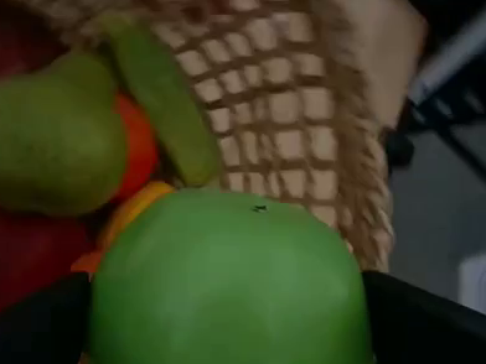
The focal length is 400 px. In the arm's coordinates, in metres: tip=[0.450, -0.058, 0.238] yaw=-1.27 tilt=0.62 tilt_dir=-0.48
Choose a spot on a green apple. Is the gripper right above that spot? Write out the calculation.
Green apple: at (226, 310)
Spot straight below the gripper: (229, 291)
Gap right in the picture ≈ -0.015 m
Gap up in the picture ≈ -0.001 m
Picture right, in the arm's axes = (cos(yaw), sin(yaw)) = (cos(-1.27), sin(-1.27)) = (0.296, -0.955)
Picture up, in the arm's axes = (-sin(yaw), cos(yaw)) = (0.955, 0.296)
Move = gap right × picture right + gap up × picture up = -0.015 × (0.296, -0.955) + (-0.001) × (0.955, 0.296) = (-0.005, 0.014) m
Target = tip + move = (0.450, -0.058) + (-0.005, 0.014) = (0.445, -0.044) m
Distance to move = √((-0.005)² + 0.014²) = 0.015 m
Lined up (within 0.02 m)? 0.015 < 0.02, so yes
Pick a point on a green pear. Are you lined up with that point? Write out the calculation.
Green pear: at (41, 141)
Spot straight below the gripper: (229, 291)
Gap right in the picture ≈ -0.040 m
Gap up in the picture ≈ 0.063 m
Picture right, in the arm's axes = (cos(yaw), sin(yaw)) = (cos(-1.27), sin(-1.27)) = (0.296, -0.955)
Picture up, in the arm's axes = (-sin(yaw), cos(yaw)) = (0.955, 0.296)
Move = gap right × picture right + gap up × picture up = -0.040 × (0.296, -0.955) + 0.063 × (0.955, 0.296) = (0.048, 0.057) m
Target = tip + move = (0.450, -0.058) + (0.048, 0.057) = (0.498, -0.001) m
Distance to move = √(0.048² + 0.057²) = 0.075 m
Lined up (within 0.02 m)? 0.075 ≥ 0.02, so no
